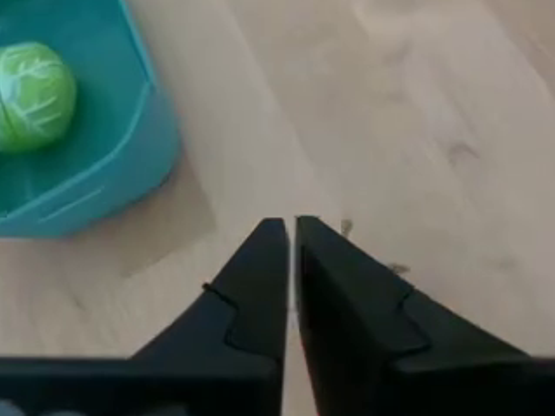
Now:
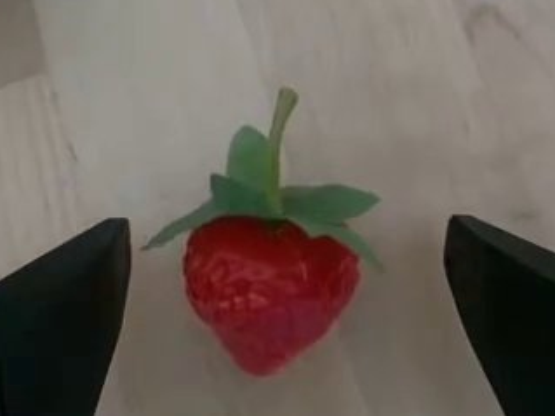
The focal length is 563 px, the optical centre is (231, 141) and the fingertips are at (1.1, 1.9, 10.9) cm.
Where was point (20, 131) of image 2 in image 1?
[207, 263]
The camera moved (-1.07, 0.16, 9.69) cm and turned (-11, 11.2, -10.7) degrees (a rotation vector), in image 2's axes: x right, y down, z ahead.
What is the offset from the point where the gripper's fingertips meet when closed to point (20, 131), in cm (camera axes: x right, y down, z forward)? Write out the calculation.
Match in image 1: (207, 263)
Lens distortion: small
Without the rotation = (207, 263) rotated by (11, -11.2, 10.7) degrees = (84, 138)
Disparity in x = 84 - 20 = 64 px
Pixels from centre = 84 - 231 = -147 px
Depth = (focal length * move right - pixels from centre * move ahead) / disparity = (563 * (-1.07) - (-147) * 9.69) / 64 = (-602.41 - (-1424.43)) / 64 = 822.02 / 64 = 12.8 cm
Right of the camera = (x - centre x) * depth / focal length = (20 - 231) * 12.8 / 563 = -4.8 cm
Down from the camera = (y - centre y) * depth / focal length = (131 - 141) * 12.8 / 563 = -0.2 cm
From the fingertips = (right, down, depth) - fingertips = (-4.8, -0.2, 12.8) - (1.1, 1.9, 10.9) = (-5.9, -2.1, 1.9) cm
Between the fingers? no
